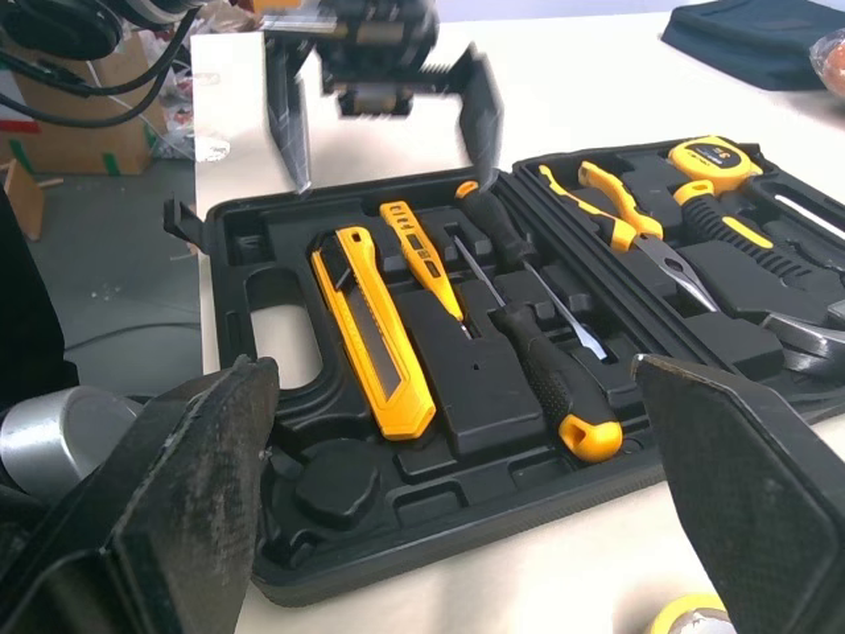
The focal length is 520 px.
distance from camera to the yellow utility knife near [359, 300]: 25.3 cm
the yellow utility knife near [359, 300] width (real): 2.7 cm
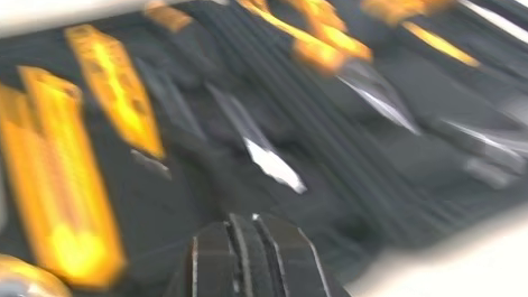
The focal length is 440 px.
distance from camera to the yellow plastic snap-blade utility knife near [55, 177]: 19.3 cm
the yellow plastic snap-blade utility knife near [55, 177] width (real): 3.7 cm
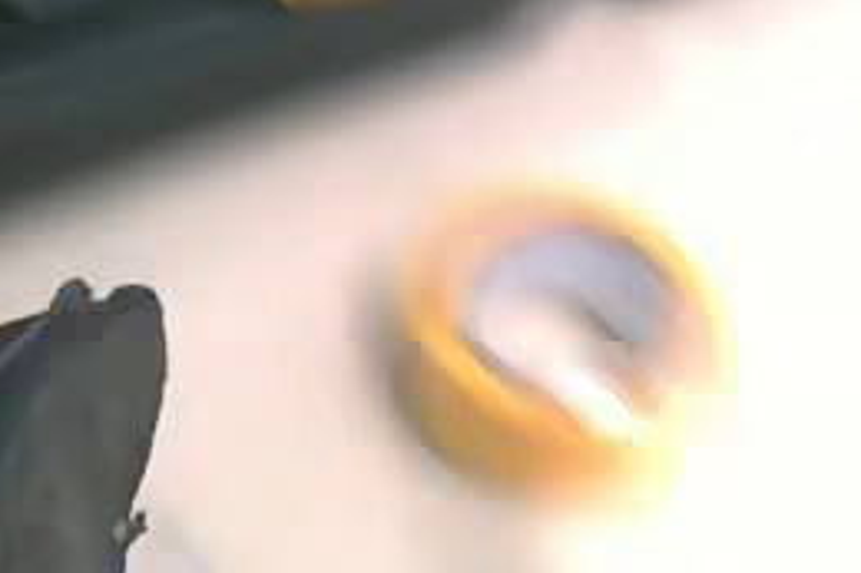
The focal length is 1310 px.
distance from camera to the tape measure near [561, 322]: 20.1 cm
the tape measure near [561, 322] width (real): 4.9 cm
